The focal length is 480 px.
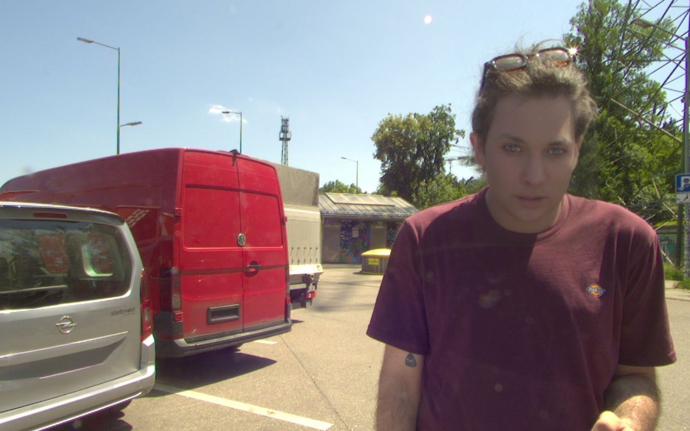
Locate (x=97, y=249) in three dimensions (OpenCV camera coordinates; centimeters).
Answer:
(-200, 25, 351)

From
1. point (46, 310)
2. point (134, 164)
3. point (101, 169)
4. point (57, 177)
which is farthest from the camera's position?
point (57, 177)

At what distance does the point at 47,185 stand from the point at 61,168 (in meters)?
0.41

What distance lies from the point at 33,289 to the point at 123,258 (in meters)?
0.90

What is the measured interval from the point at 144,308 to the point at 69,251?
773mm

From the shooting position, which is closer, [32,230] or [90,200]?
[32,230]

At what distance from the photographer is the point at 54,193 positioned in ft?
20.3

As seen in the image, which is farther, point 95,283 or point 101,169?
point 101,169

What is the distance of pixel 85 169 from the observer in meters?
5.83

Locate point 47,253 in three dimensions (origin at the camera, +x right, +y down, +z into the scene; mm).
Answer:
(-2159, 257, 3161)

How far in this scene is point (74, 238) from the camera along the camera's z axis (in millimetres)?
3902

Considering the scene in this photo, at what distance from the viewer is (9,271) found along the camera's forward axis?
282 cm

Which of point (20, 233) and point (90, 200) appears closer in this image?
point (20, 233)

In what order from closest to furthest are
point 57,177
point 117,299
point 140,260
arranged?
point 117,299, point 140,260, point 57,177

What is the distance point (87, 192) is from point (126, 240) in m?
2.48

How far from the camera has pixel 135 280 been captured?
147 inches

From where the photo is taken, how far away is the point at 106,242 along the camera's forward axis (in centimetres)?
368

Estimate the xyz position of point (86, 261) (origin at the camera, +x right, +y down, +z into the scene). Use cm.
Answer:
(-243, 39, 409)

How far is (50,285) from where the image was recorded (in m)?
3.07

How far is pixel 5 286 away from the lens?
3.00 meters

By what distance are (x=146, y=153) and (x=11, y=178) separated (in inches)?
135

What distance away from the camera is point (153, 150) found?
5.13m

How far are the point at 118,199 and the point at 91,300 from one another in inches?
88.4
